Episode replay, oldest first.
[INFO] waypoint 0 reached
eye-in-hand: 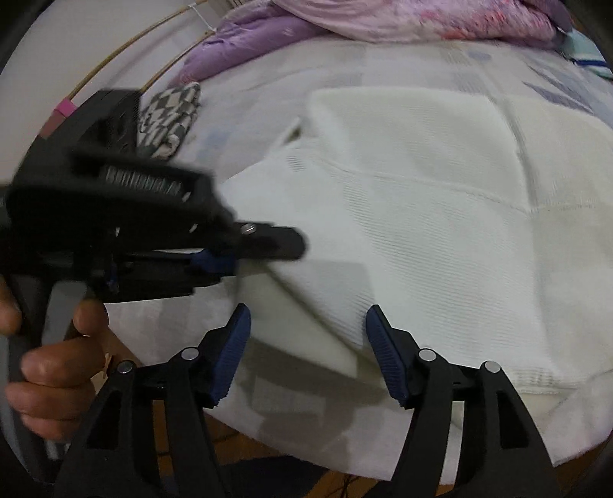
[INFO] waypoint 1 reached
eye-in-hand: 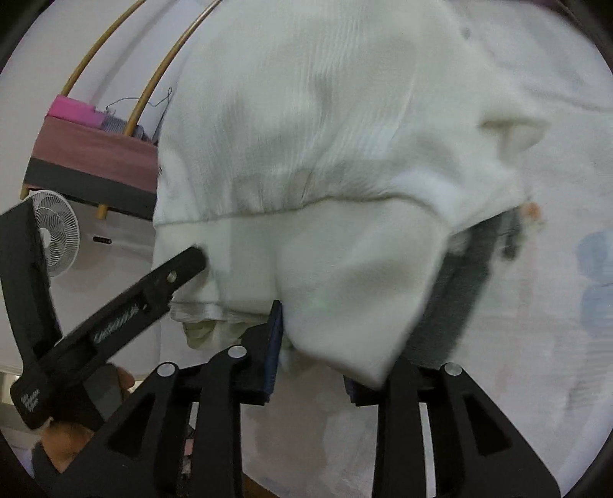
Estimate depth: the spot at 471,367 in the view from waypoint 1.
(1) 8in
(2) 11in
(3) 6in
(3)
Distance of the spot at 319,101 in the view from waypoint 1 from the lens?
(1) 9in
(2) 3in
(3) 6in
(2)
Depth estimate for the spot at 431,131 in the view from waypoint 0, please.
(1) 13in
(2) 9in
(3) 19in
(2)
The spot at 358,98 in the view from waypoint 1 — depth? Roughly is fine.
3in
